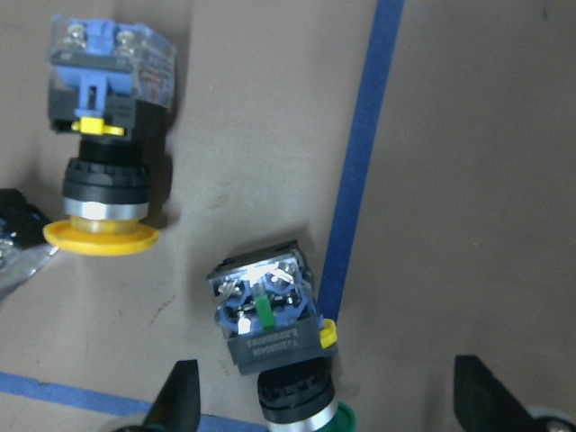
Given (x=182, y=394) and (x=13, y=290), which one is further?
(x=13, y=290)

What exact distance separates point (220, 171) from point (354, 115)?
0.058 m

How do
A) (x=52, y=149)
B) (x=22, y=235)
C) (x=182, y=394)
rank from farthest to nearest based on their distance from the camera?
(x=52, y=149) > (x=22, y=235) > (x=182, y=394)

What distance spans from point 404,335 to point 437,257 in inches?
1.42

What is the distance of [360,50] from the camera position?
160mm

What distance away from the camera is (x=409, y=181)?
0.549ft

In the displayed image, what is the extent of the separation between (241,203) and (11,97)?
10.3cm

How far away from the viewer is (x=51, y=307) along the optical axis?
0.182 meters

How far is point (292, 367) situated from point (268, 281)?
34 millimetres

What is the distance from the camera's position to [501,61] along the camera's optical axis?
0.521 ft

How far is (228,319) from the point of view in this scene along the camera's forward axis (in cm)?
14.9

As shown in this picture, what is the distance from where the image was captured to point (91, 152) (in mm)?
140

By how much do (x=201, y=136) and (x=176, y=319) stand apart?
0.258 ft

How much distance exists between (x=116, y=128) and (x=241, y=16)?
0.219 feet

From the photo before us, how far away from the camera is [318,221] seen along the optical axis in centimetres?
17.1

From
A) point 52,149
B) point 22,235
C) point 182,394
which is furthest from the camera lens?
point 52,149

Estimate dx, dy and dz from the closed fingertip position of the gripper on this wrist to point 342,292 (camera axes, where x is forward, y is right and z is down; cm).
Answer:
(1.6, 0.9, -2.6)

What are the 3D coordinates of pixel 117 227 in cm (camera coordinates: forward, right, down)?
(14.5, -6.0, 0.3)

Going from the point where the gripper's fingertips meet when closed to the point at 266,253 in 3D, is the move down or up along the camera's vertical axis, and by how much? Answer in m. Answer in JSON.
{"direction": "up", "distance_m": 0.044}

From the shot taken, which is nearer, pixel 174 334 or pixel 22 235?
pixel 22 235

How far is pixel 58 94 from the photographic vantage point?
0.132 metres

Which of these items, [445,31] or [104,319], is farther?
[104,319]

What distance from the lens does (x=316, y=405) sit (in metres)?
0.152

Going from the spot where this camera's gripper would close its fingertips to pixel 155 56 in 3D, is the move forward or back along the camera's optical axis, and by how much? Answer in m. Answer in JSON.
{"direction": "back", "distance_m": 0.018}

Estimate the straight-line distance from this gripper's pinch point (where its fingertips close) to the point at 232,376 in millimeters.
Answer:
46

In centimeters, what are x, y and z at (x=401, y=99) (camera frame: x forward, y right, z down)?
(16.3, 4.3, -4.6)

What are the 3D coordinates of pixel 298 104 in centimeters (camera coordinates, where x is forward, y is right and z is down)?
(16.4, 0.3, -4.4)
